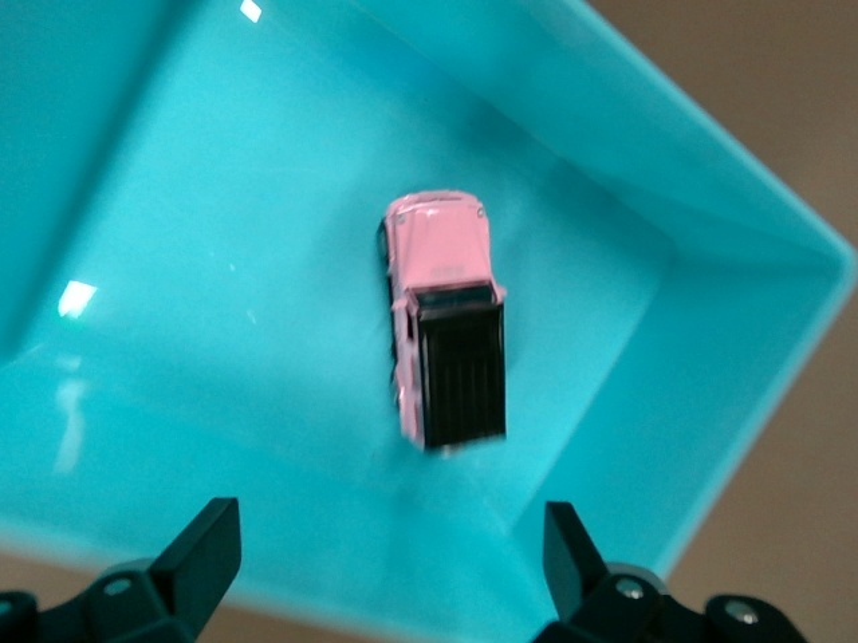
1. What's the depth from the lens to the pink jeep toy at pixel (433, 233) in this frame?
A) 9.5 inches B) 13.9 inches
A
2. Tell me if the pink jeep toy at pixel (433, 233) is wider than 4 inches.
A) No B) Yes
A
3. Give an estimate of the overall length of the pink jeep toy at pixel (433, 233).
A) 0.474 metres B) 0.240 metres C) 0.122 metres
C
